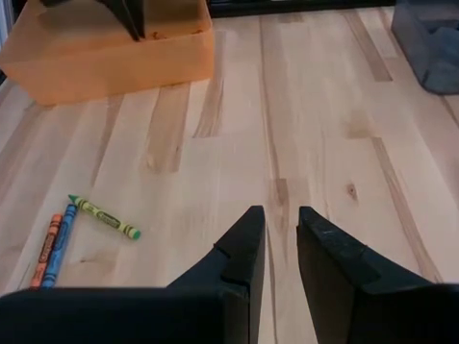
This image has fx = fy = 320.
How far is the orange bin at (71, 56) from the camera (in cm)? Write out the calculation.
True size: about 24.9 cm
Edges: (0, 52), (213, 52)
Apparent size = 213 - 0 = 213 px
Depth = focal length * true size / apparent size = 320 * 24.9 / 213 = 37.4 cm
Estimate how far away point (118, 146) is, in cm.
35.3
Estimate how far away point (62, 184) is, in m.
0.32
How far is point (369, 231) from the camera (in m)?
0.27
